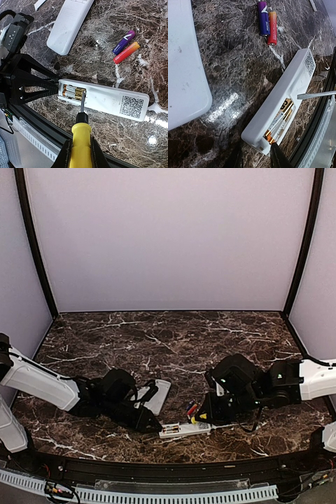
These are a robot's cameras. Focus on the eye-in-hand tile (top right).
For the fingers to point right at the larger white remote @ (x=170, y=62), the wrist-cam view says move up.
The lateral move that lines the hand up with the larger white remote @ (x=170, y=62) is 4.7cm to the left.
